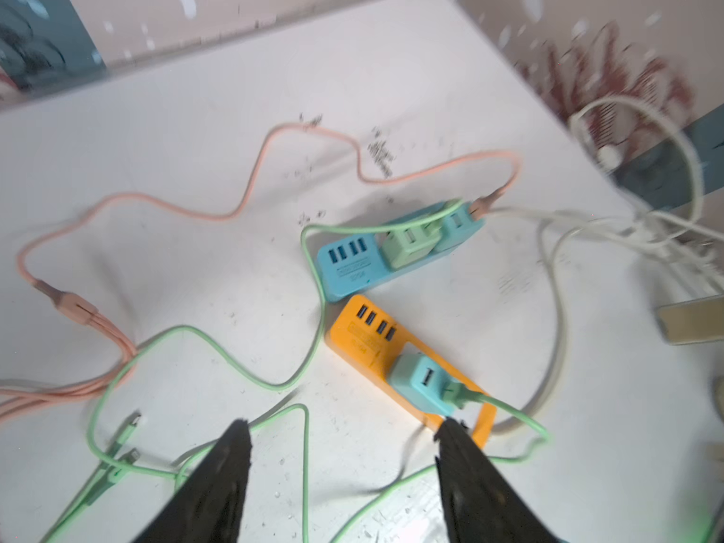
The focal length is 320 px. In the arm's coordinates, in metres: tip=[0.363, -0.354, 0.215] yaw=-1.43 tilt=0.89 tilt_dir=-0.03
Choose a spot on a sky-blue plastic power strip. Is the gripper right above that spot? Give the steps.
Sky-blue plastic power strip: pixel (352, 264)
Spot straight below the gripper: (294, 411)
Error right in the picture ≈ 0.045 m
Error up in the picture ≈ 0.119 m
Picture right, in the arm's axes = (cos(yaw), sin(yaw)) = (cos(-1.43), sin(-1.43)) = (0.140, -0.990)
Picture up, in the arm's axes = (-sin(yaw), cos(yaw)) = (0.990, 0.140)
Move = error right × picture right + error up × picture up = 0.045 × (0.140, -0.990) + 0.119 × (0.990, 0.140) = (0.124, -0.028) m
Goal = tip + move = (0.363, -0.354) + (0.124, -0.028) = (0.487, -0.382) m
Distance to move = √(0.124² + (-0.028)²) = 0.127 m
Lined up (within 0.02 m)? 0.127 ≥ 0.02, so no
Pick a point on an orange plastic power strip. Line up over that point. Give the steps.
Orange plastic power strip: pixel (370, 349)
Spot straight below the gripper: (294, 411)
Error right in the picture ≈ 0.061 m
Error up in the picture ≈ 0.047 m
Picture right, in the arm's axes = (cos(yaw), sin(yaw)) = (cos(-1.43), sin(-1.43)) = (0.140, -0.990)
Picture up, in the arm's axes = (-sin(yaw), cos(yaw)) = (0.990, 0.140)
Move = error right × picture right + error up × picture up = 0.061 × (0.140, -0.990) + 0.047 × (0.990, 0.140) = (0.055, -0.054) m
Goal = tip + move = (0.363, -0.354) + (0.055, -0.054) = (0.418, -0.408) m
Distance to move = √(0.055² + (-0.054)²) = 0.077 m
Lined up before the move (within 0.02 m)? 0.077 ≥ 0.02, so no
